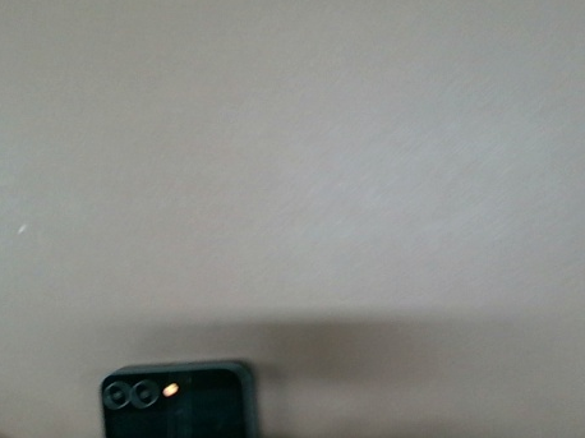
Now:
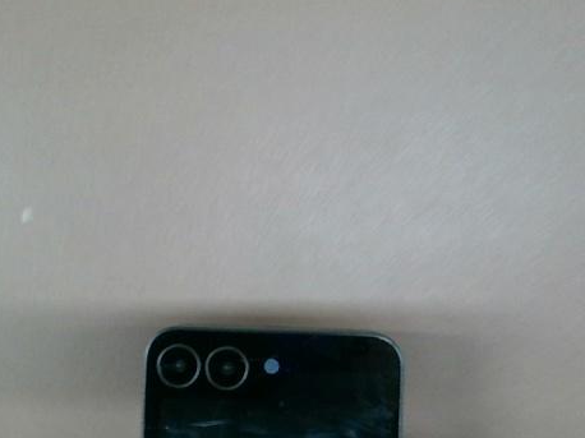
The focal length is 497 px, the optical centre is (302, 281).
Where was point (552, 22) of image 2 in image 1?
[372, 85]
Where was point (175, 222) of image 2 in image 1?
[117, 236]
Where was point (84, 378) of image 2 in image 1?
[61, 344]
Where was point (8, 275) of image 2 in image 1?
[9, 274]
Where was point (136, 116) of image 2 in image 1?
[88, 164]
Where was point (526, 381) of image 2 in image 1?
[362, 345]
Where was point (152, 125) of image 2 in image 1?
[99, 170]
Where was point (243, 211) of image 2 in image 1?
[161, 227]
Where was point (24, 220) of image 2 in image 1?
[21, 231]
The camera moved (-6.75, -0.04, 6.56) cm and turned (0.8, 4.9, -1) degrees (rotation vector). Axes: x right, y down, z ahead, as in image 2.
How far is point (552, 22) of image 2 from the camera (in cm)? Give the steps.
Same point in image 1: (372, 85)
Lens distortion: small
With the camera's turn undone = (372, 85) rotated by (-0.8, -4.9, 1) degrees = (332, 95)
Disparity in x = 332 − 552 = -220 px
Pixels from centre = 332 − 302 = 30 px
Depth = (focal length × move right − pixels from centre × move ahead) ÷ disparity = (497 × (-6.75) − 30 × 6.56) ÷ (-220) = (-3354.75 − 196.8) ÷ (-220) = -3551.55 ÷ (-220) = 16.1 cm
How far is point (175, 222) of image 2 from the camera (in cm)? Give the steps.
Same point in image 1: (117, 236)
Lens distortion: small
With the camera's turn undone = (117, 236) rotated by (-0.8, -4.9, 1) degrees = (68, 238)
Disparity in x = 68 − 175 = -107 px
Pixels from centre = 68 − 302 = -234 px
Depth = (focal length × move right − pixels from centre × move ahead) ÷ disparity = (497 × (-6.75) − (-234) × 6.56) ÷ (-107) = (-3354.75 − (-1535.04)) ÷ (-107) = -1819.71 ÷ (-107) = 17.0 cm
